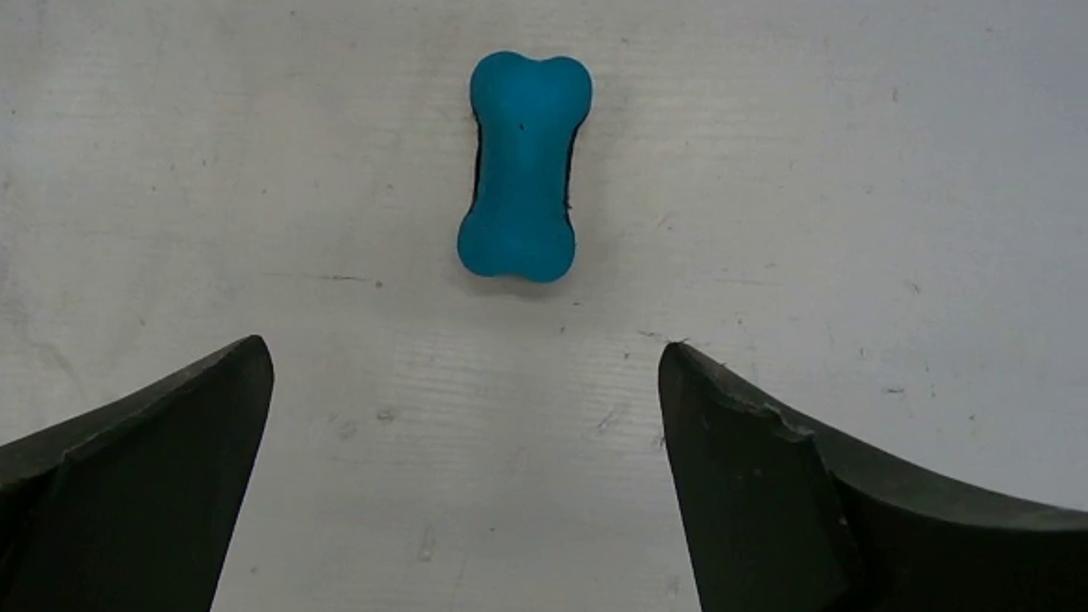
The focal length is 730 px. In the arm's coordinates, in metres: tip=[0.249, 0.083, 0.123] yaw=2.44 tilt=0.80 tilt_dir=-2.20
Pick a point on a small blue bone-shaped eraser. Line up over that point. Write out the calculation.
Small blue bone-shaped eraser: pixel (532, 105)
Where the gripper would land: (497, 299)
Error right in the image ≈ 0.012 m
Error up in the image ≈ 0.064 m
Image right, in the arm's axes = (cos(yaw), sin(yaw)) = (cos(2.44), sin(2.44)) = (-0.764, 0.645)
Image up, in the arm's axes = (-sin(yaw), cos(yaw)) = (-0.645, -0.764)
Move = error right × image right + error up × image up = 0.012 × (-0.764, 0.645) + 0.064 × (-0.645, -0.764) = (-0.050, -0.041) m
Target = tip + move = (0.249, 0.083) + (-0.050, -0.041) = (0.199, 0.042) m
Distance to move = √((-0.050)² + (-0.041)²) = 0.065 m
Lined up before the move (within 0.02 m)? 0.065 ≥ 0.02, so no
